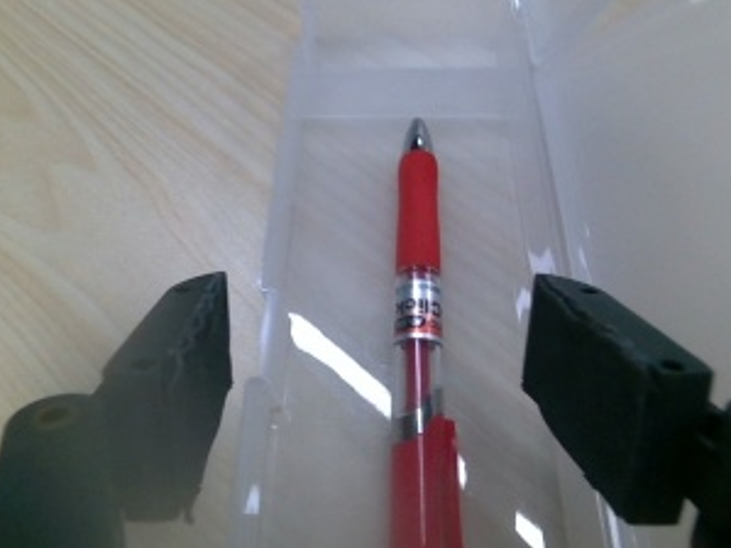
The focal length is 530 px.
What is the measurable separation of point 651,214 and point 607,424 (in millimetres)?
100

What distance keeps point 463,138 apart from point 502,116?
1.6 centimetres

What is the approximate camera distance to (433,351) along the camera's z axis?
0.13 metres

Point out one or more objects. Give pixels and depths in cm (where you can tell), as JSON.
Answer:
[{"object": "clear plastic case", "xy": [328, 133]}, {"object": "red pen", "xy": [419, 316], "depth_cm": 13.1}]

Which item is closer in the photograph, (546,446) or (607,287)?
(546,446)

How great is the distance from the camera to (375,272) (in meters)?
0.15

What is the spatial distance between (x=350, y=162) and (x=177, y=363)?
0.11 meters

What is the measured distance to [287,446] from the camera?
4.86 inches

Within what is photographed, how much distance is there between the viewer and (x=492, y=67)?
0.19 meters

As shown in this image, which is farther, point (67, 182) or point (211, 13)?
point (211, 13)

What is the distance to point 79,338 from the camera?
13.6 centimetres

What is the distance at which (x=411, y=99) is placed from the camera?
17.9 cm

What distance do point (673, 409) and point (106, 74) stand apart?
0.20 meters

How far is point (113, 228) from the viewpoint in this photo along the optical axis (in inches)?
6.04

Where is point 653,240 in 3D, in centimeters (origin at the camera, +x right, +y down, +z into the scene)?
(8.0, -0.9, 15.2)

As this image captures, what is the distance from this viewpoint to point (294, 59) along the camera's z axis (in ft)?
0.62

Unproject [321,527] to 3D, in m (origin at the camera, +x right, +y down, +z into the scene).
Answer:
(-0.010, 0.056, 0.115)
